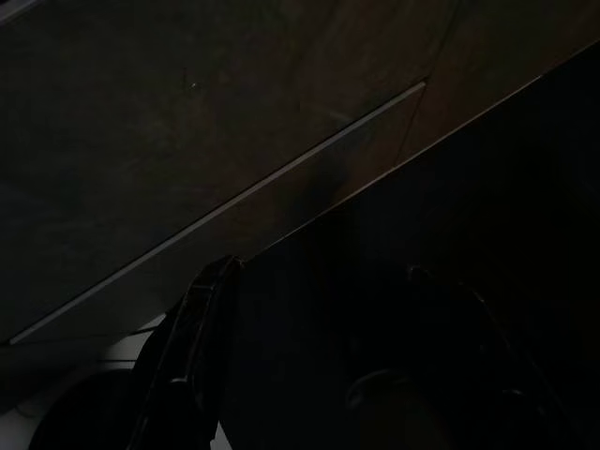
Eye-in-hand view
Query: Say the depth of the point at 73,48. Measure in centimeters. Number only.
Result: 15.2
Query: Can you tell how far the point at 54,262 is from the camera in centimeters? Number only.
Result: 28.3
Query: please estimate depth for the point at 94,165
Measure in centimeters. Number only.
Result: 21.7
Query: camera to the point at 48,300 distance pls
Measure in centimeters. Number only.
Result: 33.3
Query: What's the distance to the point at 256,97 from the camera position in centimeters? Number only.
Result: 25.2
Query: Say how far the point at 73,48 is from the point at 94,165. Measure in centimeters. Number only.
Result: 8.0
Query: Report the depth value at the point at 323,33. Measure in centimeters. Number only.
Result: 23.8
